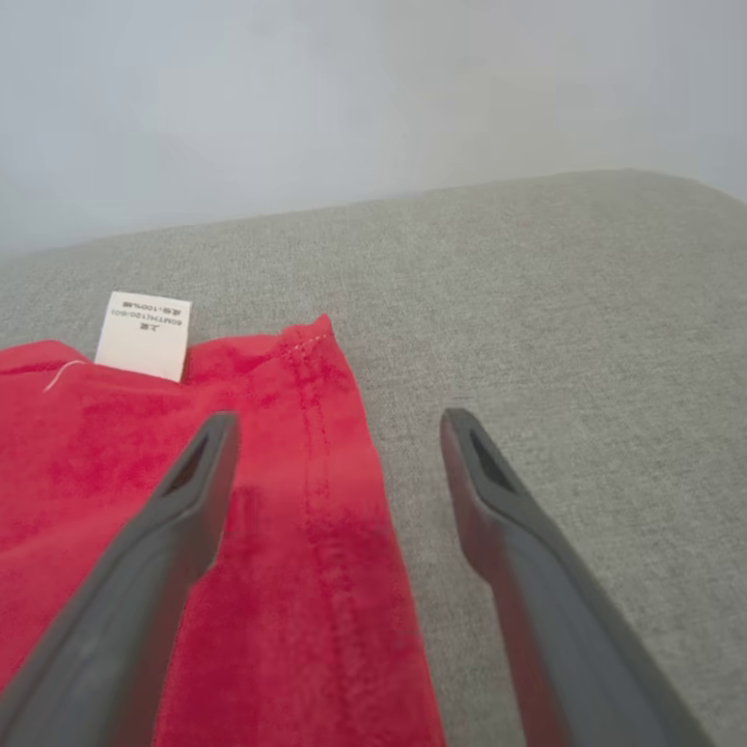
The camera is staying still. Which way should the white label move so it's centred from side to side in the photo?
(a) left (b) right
(b)
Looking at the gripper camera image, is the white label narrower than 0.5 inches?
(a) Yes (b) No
(b)
